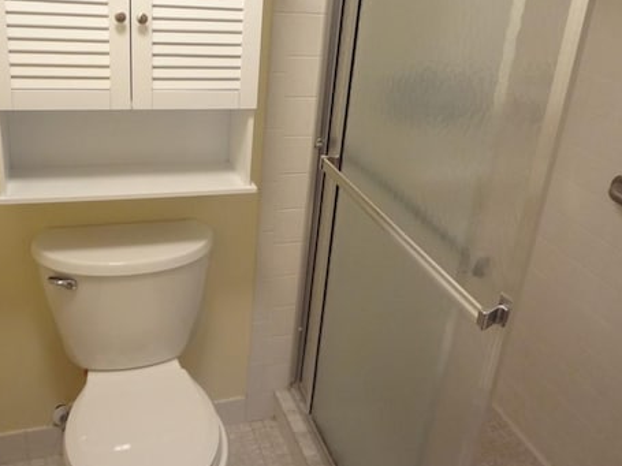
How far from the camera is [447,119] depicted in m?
1.14

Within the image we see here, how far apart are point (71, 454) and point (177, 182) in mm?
636

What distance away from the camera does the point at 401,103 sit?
131cm

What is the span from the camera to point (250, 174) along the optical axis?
1.66 metres

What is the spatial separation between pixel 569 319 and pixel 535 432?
0.41m

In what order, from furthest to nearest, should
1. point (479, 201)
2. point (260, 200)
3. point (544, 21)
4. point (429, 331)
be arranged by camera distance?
1. point (260, 200)
2. point (429, 331)
3. point (479, 201)
4. point (544, 21)

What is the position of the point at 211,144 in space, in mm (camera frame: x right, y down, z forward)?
(-257, -229, 1632)

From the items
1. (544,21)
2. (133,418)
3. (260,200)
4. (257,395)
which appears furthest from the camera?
(257,395)

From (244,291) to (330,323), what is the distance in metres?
0.27

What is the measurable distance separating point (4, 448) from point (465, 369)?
1.39 metres

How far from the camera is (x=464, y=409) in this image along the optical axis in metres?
1.12

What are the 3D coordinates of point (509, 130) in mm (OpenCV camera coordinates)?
(299, -155, 958)

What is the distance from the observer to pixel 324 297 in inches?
71.0

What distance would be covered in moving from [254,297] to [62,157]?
2.22 feet

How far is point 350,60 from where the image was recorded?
153 centimetres

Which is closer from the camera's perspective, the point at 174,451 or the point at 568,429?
the point at 174,451

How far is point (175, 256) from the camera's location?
1546mm

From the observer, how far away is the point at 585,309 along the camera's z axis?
176cm

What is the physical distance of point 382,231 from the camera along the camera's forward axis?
1.41 m

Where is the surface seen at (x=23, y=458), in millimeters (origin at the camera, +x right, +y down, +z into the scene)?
(-820, 643, 1852)

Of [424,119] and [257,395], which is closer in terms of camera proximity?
[424,119]

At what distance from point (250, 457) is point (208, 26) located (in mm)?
1264

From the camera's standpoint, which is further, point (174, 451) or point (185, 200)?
point (185, 200)
